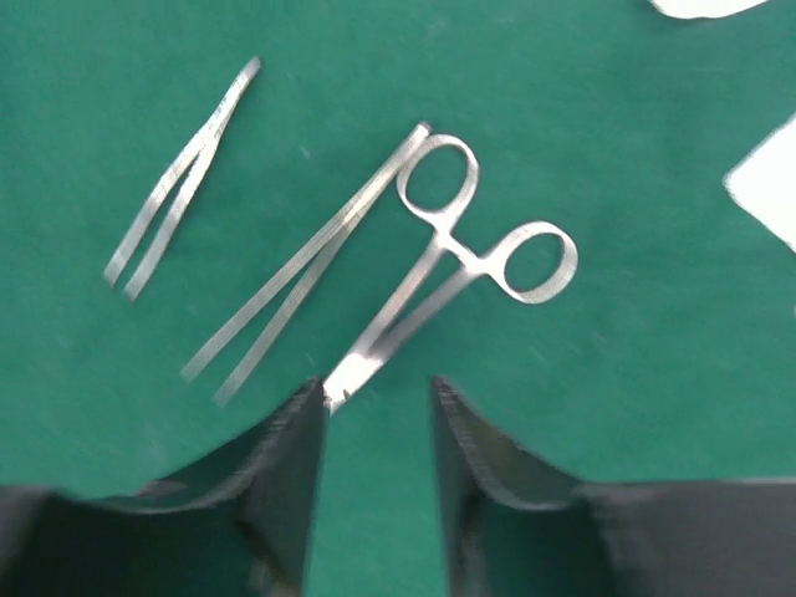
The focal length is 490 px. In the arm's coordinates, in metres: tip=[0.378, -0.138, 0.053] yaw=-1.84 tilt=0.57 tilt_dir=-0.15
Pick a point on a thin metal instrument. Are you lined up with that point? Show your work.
Thin metal instrument: pixel (377, 345)
Where the gripper would land: (390, 341)
Gap right in the image ~ -0.006 m
Gap up in the image ~ -0.002 m
Image right, in the arm's axes = (cos(yaw), sin(yaw)) = (cos(-1.84), sin(-1.84)) = (-0.266, -0.964)
Image up, in the arm's axes = (-sin(yaw), cos(yaw)) = (0.964, -0.266)
Move = gap right * image right + gap up * image up = -0.006 * (-0.266, -0.964) + (-0.002) * (0.964, -0.266) = (0.000, 0.006) m
New position = tip + move = (0.378, -0.138) + (0.000, 0.006) = (0.378, -0.132) m
Length of the move = sqrt(0.000**2 + 0.006**2) = 0.006 m
Lined up (within 0.02 m)? 0.006 < 0.02, so yes
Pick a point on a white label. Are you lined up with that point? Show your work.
White label: pixel (761, 183)
Where the gripper would land: (390, 341)
Gap right in the image ~ 0.122 m
Gap up in the image ~ 0.059 m
Image right, in the arm's axes = (cos(yaw), sin(yaw)) = (cos(-1.84), sin(-1.84)) = (-0.266, -0.964)
Image up, in the arm's axes = (-sin(yaw), cos(yaw)) = (0.964, -0.266)
Move = gap right * image right + gap up * image up = 0.122 * (-0.266, -0.964) + 0.059 * (0.964, -0.266) = (0.024, -0.133) m
New position = tip + move = (0.378, -0.138) + (0.024, -0.133) = (0.402, -0.271) m
Length of the move = sqrt(0.024**2 + (-0.133)**2) = 0.135 m
Lined up (within 0.02 m)? 0.135 >= 0.02, so no
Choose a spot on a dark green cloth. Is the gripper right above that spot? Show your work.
Dark green cloth: pixel (606, 115)
Where the gripper would land: (390, 341)
Gap right in the image ~ 0.069 m
Gap up in the image ~ 0.080 m
Image right, in the arm's axes = (cos(yaw), sin(yaw)) = (cos(-1.84), sin(-1.84)) = (-0.266, -0.964)
Image up, in the arm's axes = (-sin(yaw), cos(yaw)) = (0.964, -0.266)
Move = gap right * image right + gap up * image up = 0.069 * (-0.266, -0.964) + 0.080 * (0.964, -0.266) = (0.059, -0.088) m
New position = tip + move = (0.378, -0.138) + (0.059, -0.088) = (0.437, -0.226) m
Length of the move = sqrt(0.059**2 + (-0.088)**2) = 0.106 m
Lined up (within 0.02 m)? 0.106 >= 0.02, so no
